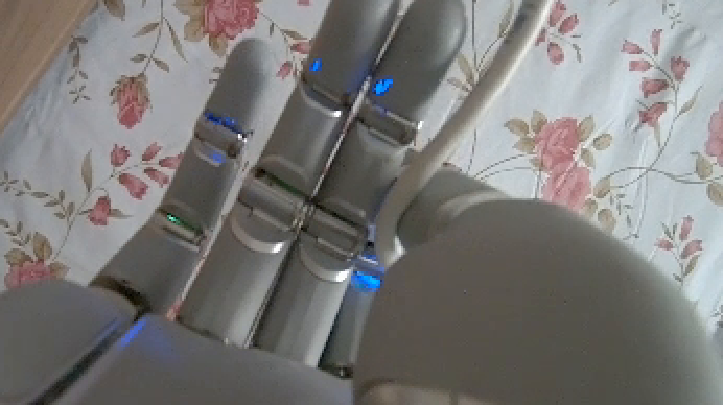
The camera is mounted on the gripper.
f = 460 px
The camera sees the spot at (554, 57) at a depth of 20.8 inches.
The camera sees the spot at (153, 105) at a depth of 16.7 inches.
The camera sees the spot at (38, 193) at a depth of 15.3 inches.
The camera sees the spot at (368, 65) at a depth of 4.6 inches.
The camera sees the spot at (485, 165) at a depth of 19.9 inches.
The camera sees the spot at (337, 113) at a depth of 4.5 inches.
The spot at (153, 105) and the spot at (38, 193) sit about 5.1 inches from each other.
